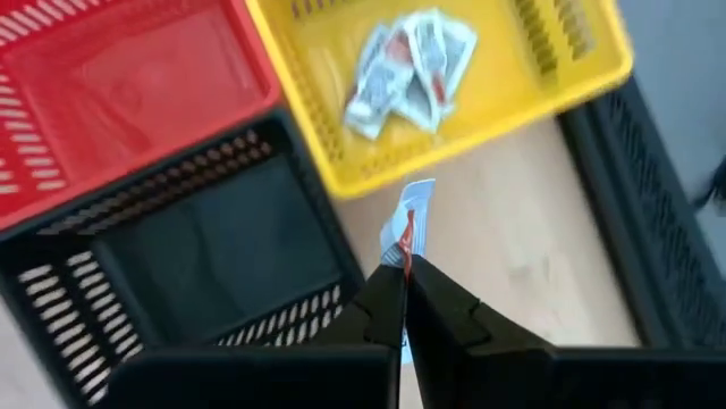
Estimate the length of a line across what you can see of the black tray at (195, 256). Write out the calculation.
True size ≈ 15.1 cm
Edge pixels: (31, 342), (330, 207)
Size in pixels = sqrt((330 - 31)^2 + (342 - 207)^2) = 328 px
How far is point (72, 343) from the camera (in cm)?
18.1
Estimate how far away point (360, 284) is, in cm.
17.4
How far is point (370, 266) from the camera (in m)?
0.23
